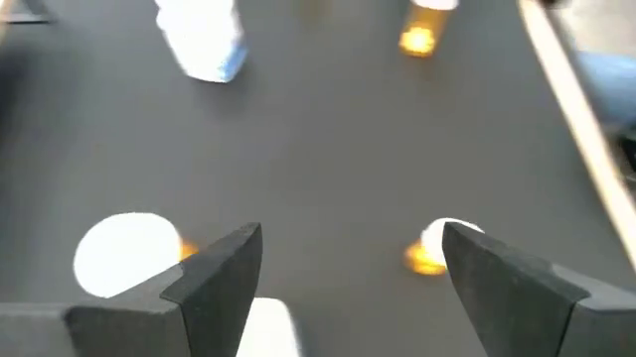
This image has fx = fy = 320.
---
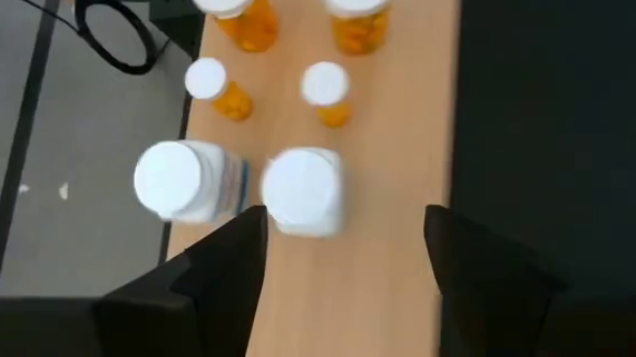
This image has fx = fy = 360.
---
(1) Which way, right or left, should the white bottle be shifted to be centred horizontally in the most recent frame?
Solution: right
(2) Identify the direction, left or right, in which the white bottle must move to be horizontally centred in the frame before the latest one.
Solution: right
